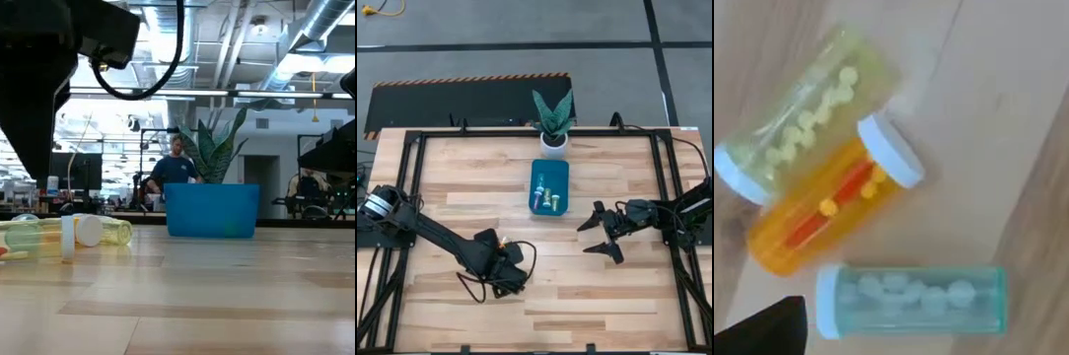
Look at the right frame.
The orange bottle at [832, 209] is how far from the pale green bottle at [912, 302] (cm)? Tell me briefly.
4.2cm
how wide is the pale green bottle at [912, 302], more than 0.96cm? (Y/N)
Y.
What's the camera depth reading for the pale green bottle at [912, 302] (cm)? Tell me briefly.
The depth is 15.7cm.
What's the camera depth reading for the yellow bottle at [798, 117] (cm)? Tell me briefly.
About 15.9cm.
Whats the length of the pale green bottle at [912, 302]
(Unit: cm) Tell me briefly.
I make the pale green bottle at [912, 302] about 6.5cm.
